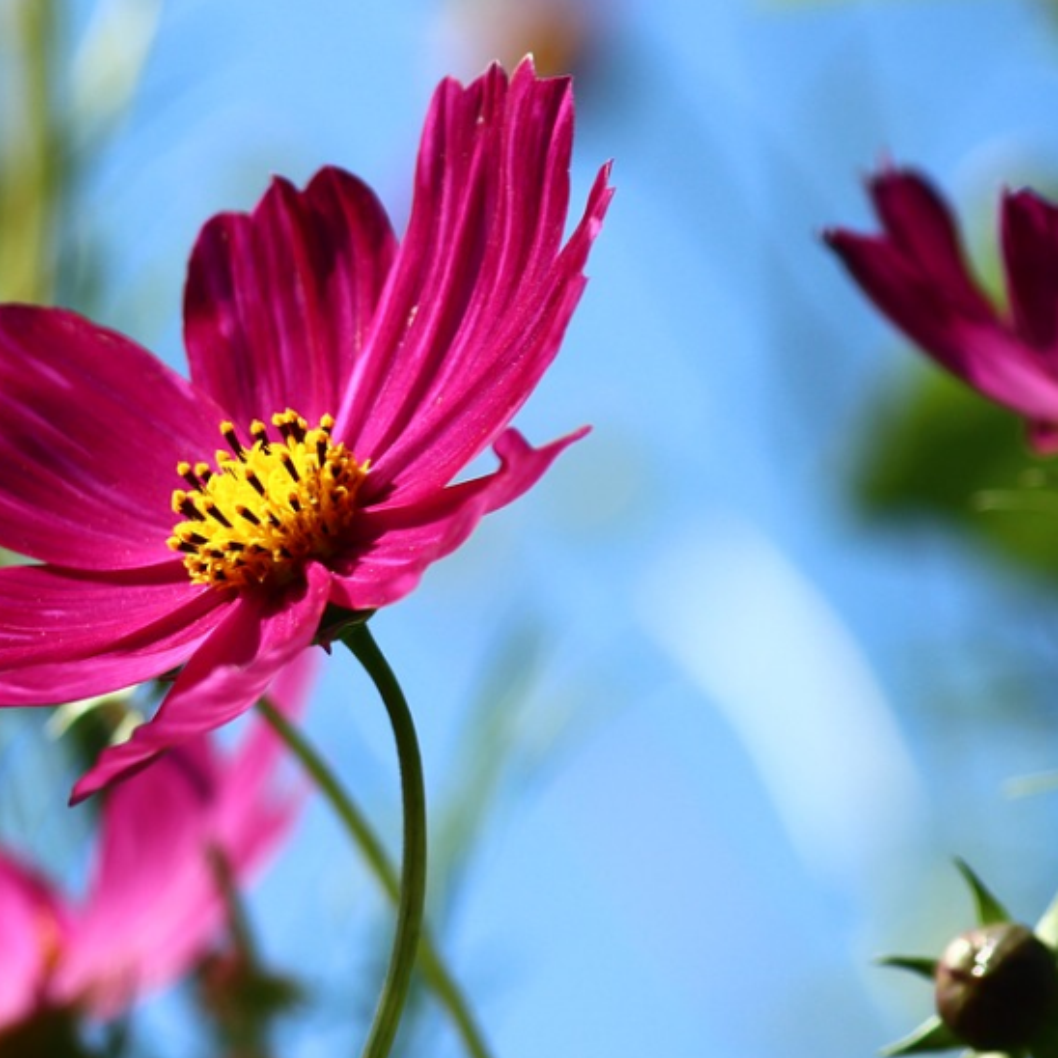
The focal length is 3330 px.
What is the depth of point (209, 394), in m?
0.269
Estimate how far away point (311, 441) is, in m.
0.260
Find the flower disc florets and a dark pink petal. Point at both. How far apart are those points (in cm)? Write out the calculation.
Flower disc florets: at (265, 502), depth ≈ 25.7 cm
Dark pink petal: at (472, 282), depth ≈ 24.4 cm
Difference across the image ≈ 2.2 cm
Depth difference = 25.7 - 24.4 = 1.3 cm
Straight-line distance = √(difference across the image² + depth difference²) = √(2.2² + 1.3²) = 2.6 cm
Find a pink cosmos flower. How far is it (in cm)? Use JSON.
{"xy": [234, 439], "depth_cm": 26.6}
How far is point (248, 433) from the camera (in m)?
0.272
